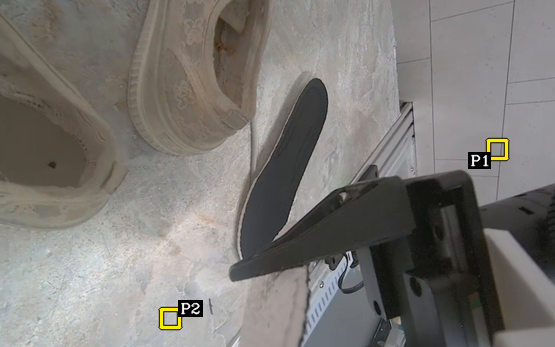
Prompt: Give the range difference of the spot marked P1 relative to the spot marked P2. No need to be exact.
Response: 16 inches

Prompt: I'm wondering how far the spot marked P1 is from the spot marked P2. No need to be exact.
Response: 28 inches

